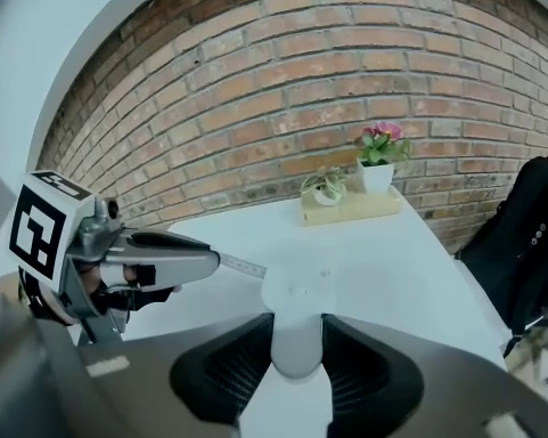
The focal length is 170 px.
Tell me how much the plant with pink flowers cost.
I can't tell the plant's price from the photo.
Quick one: depth of the spot near (x=296, y=288), in millimeters?
118 millimeters
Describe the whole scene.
A white table stands against a brick wall, with two potted plants on a light-coloured stand near the back. On the left is another gripper with a black-and-white marker on it, and dark clothing is visible on the right. The fingers of the camera's own gripper fill the bottom of the view.
Is the spot at (x=364, y=251) or the spot at (x=299, y=256) the nearer one?
the spot at (x=364, y=251)
Okay, how far behind the spot at (x=360, y=382) does the spot at (x=433, y=305) sit, in millimeters?
104 millimeters
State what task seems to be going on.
Someone seems to be using a hand-held gripper to handle a tape measure over a white table.
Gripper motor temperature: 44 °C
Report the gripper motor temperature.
The gripper motor temperature is 44 °C.
